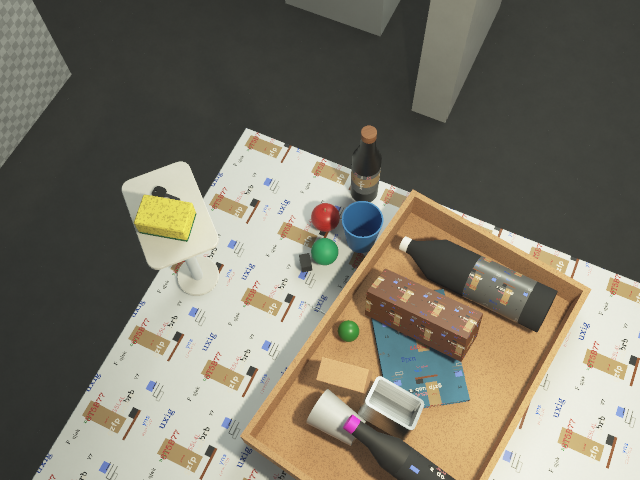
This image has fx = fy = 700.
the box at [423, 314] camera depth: 1.30 m
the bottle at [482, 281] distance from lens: 1.33 m
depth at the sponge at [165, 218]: 1.14 m
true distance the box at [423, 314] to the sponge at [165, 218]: 0.50 m
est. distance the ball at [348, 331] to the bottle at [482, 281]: 0.27 m
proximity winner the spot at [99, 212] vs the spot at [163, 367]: the spot at [163, 367]
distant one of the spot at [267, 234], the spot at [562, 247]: the spot at [562, 247]
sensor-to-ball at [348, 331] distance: 1.35 m
